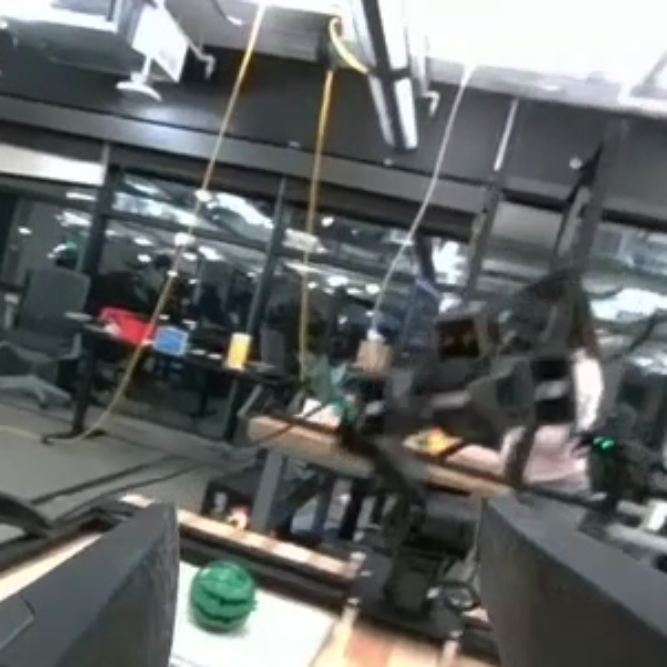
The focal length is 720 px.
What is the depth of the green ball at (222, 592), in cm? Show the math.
Actual size ≈ 6.1 cm
Endpoints: (222, 561), (222, 632)
Size in the image = 632 - 561 = 71 px
Depth = focal length · actual size / size in the image = 720 · 6.1 / 71 = 61.9 cm
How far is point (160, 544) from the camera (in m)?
0.091
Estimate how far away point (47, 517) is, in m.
0.748
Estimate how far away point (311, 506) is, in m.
2.989
